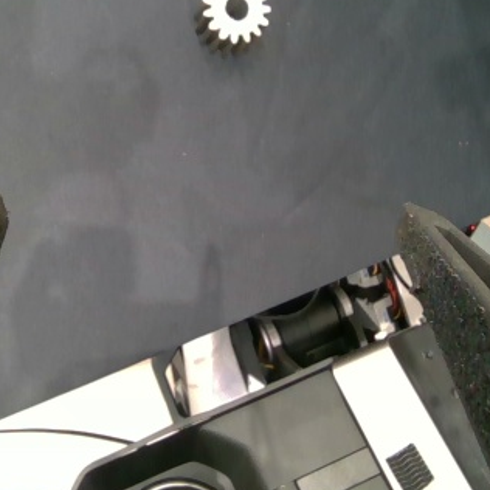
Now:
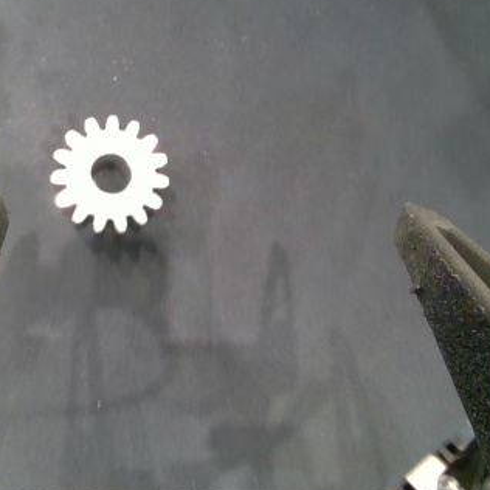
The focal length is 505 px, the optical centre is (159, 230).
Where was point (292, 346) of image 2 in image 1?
[308, 160]
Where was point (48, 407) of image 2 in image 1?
[156, 144]
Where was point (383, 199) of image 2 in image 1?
[391, 90]
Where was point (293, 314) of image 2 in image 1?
[315, 141]
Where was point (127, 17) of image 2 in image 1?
out of view
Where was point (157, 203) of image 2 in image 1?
[258, 33]
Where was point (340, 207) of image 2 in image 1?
[362, 85]
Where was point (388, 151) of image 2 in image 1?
[403, 61]
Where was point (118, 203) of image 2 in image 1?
[236, 27]
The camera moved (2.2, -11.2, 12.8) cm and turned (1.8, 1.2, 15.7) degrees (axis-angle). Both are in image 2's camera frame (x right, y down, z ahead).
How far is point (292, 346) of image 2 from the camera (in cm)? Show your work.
Same point in image 1: (308, 160)
Lens distortion: small
With the camera's turn undone = (308, 160) rotated by (-1.8, -1.2, -15.7) degrees = (274, 140)
Shift in y = 140 - 346 = -206 px
Pixels from centre = 140 - 230 = -90 px
Depth = (focal length × move down - pixels from centre × move ahead) / shift = (505 × (-11.2) - (-90) × 12.8) / (-206) = (-5656 - (-1152)) / (-206) = -4504 / (-206) = 21.9 cm
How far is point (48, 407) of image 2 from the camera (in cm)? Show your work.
Same point in image 1: (156, 144)
Lens distortion: small
With the camera's turn undone = (156, 144) rotated by (-1.8, -1.2, -15.7) degrees = (125, 165)
Shift in y = 165 - 407 = -242 px
Pixels from centre = 165 - 230 = -65 px
Depth = (focal length × move down - pixels from centre × move ahead) / shift = (505 × (-11.2) - (-65) × 12.8) / (-242) = (-5656 - (-832)) / (-242) = -4824 / (-242) = 19.9 cm
